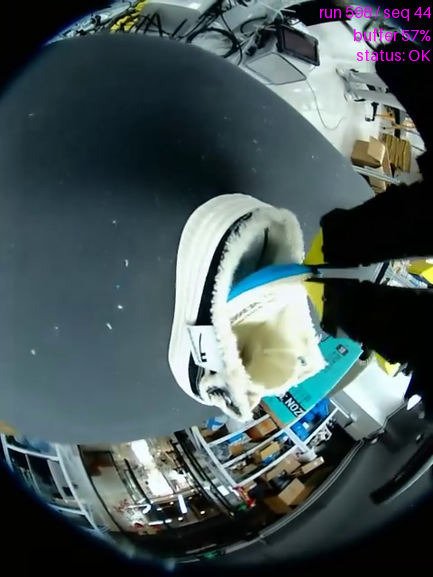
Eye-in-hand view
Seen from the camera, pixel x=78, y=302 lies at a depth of 11 cm.
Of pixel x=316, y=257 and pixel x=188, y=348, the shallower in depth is pixel x=316, y=257.
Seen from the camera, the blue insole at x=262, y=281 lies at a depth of 10 cm.
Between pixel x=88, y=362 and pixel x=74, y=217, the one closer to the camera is pixel x=74, y=217.
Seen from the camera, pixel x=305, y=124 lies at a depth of 12 cm.
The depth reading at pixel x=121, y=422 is 23 cm.
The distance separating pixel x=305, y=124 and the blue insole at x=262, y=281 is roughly 15 cm.
